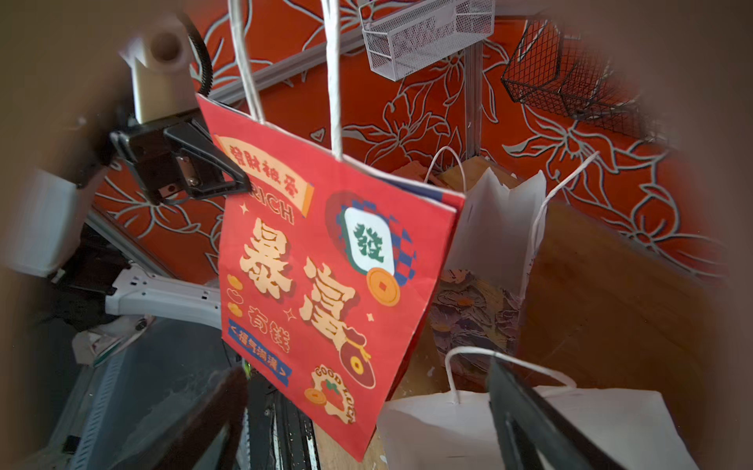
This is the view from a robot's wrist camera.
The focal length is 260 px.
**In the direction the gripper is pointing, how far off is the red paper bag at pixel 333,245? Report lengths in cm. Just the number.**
12.9

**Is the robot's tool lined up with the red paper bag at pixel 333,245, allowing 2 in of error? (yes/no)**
yes

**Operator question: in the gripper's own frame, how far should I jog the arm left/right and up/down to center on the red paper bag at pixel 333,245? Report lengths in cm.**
left by 3.1, then down by 2.2

